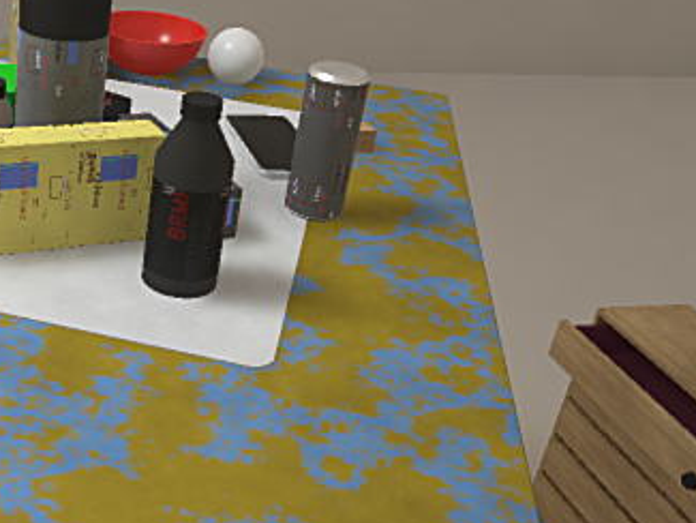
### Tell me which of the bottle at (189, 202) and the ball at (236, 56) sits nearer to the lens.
The bottle

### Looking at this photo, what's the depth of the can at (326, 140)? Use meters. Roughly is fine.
0.90 metres

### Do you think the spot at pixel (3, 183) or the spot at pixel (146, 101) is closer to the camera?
The spot at pixel (3, 183)

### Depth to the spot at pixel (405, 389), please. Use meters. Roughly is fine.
0.73 metres

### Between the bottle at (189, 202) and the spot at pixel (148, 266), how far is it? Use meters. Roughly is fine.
0.07 metres

